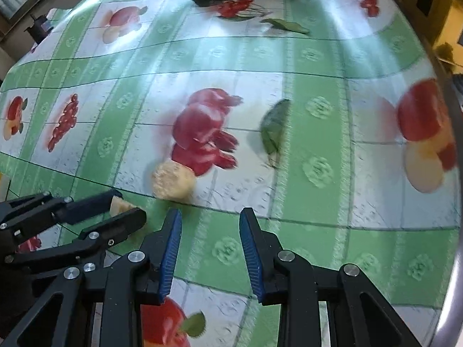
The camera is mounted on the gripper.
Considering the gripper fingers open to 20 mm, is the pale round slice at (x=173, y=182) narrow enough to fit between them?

No.

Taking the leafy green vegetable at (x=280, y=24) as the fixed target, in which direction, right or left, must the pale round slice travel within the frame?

right

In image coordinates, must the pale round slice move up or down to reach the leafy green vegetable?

up

